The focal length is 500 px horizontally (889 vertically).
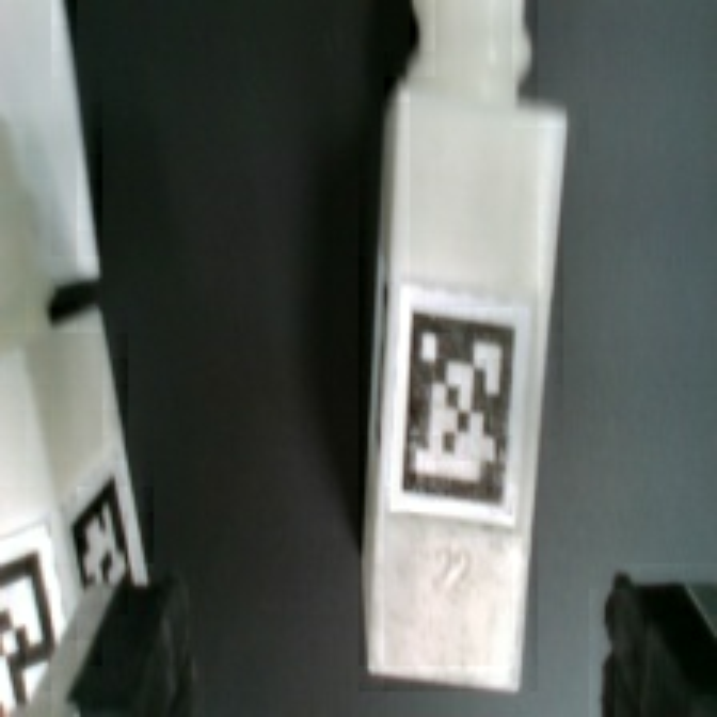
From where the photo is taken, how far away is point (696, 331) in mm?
129

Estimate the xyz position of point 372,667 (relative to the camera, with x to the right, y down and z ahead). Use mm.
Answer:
(2, 35, 101)

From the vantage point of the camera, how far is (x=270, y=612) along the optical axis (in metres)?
0.130

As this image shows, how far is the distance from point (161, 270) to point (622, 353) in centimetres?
11.5

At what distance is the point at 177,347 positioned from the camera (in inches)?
4.86

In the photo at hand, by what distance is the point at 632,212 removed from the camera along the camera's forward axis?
12.6 cm

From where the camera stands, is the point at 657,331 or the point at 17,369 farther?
the point at 657,331

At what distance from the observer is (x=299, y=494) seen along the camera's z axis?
12.8 cm

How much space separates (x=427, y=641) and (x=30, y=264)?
0.091 metres

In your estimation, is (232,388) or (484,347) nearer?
(484,347)

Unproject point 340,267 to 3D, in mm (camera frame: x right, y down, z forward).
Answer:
(-6, -12, 124)

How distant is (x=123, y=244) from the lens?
0.397 ft

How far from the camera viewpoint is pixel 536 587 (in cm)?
13.2

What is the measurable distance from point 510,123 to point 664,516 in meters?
0.081

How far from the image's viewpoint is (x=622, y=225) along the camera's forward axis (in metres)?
0.126

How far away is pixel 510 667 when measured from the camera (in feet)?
0.329

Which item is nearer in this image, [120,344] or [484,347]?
[484,347]

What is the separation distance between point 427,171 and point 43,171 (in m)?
0.090

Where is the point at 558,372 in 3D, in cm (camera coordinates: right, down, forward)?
(4.9, 0.3, 12.8)

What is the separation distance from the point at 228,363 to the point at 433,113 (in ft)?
0.204

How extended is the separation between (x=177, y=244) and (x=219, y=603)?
52 mm
